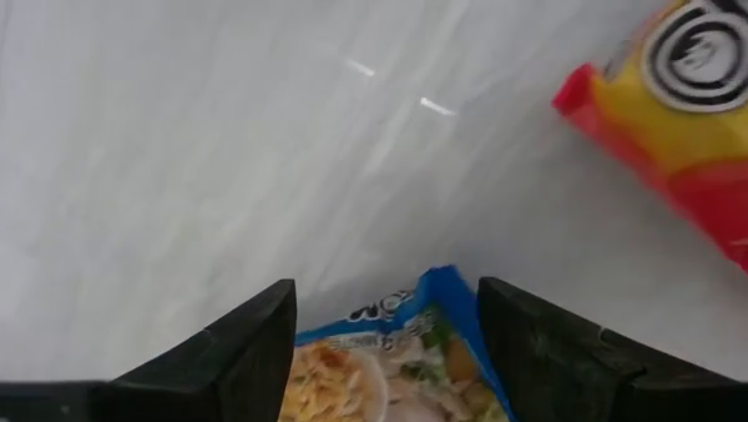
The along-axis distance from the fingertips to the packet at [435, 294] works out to 0.011 metres.
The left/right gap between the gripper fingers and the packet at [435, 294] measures 0.015 metres to the right.
